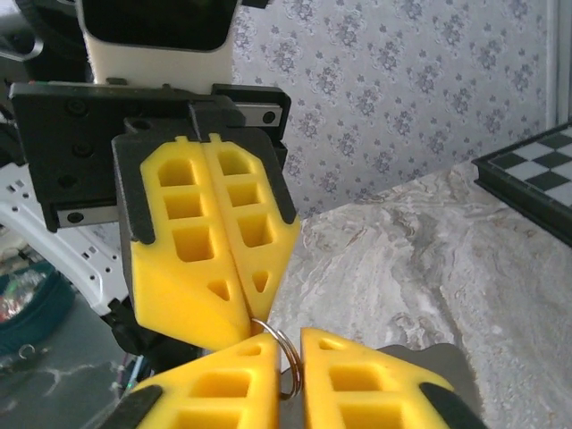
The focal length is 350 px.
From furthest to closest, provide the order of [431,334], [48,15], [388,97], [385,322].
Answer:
[388,97] → [385,322] → [431,334] → [48,15]

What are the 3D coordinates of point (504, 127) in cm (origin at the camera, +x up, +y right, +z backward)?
(17.7, 44.0, -70.1)

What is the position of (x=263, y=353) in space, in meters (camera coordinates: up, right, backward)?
(-0.031, -0.005, -0.077)

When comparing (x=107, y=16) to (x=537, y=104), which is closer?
(x=107, y=16)

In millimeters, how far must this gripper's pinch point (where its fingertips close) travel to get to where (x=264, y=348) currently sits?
16

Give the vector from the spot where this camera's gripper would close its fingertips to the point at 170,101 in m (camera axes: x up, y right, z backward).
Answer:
(0.075, -0.042, -0.028)

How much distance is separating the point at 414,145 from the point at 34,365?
0.843m

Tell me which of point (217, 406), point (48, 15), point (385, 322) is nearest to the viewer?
point (217, 406)

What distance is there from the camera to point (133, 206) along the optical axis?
9.3cm

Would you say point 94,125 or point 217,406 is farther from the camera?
point 94,125

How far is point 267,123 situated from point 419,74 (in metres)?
0.587

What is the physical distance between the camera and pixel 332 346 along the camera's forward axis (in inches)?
3.18

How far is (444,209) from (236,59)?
0.438 metres

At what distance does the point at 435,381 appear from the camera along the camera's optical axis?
0.064 meters

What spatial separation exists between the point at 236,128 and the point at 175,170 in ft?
0.091

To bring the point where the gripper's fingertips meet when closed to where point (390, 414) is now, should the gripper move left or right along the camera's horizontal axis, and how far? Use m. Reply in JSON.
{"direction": "right", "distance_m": 0.017}

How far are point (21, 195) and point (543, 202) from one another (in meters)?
0.633

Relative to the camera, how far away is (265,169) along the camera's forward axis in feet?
0.383

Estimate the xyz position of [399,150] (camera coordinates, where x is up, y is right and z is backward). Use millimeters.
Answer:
(131, 228, -711)

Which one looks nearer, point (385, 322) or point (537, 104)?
point (385, 322)

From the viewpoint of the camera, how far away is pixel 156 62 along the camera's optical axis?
11.6cm

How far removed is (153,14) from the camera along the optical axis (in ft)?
0.328

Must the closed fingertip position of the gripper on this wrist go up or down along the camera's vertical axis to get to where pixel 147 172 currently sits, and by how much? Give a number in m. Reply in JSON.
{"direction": "up", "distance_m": 0.048}

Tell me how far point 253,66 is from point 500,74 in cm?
46.1

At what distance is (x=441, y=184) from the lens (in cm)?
63.3

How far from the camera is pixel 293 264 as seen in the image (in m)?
0.605

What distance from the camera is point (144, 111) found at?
0.391 ft
